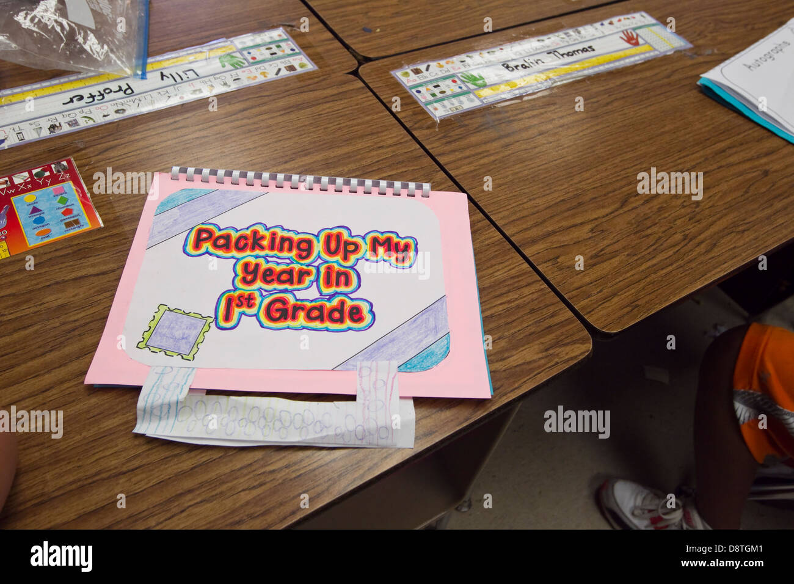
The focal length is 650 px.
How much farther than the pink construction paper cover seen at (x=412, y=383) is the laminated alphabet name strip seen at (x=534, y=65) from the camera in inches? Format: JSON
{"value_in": 10.2}
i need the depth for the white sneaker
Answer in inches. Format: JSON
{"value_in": 41.4}
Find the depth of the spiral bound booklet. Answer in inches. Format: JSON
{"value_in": 21.6}
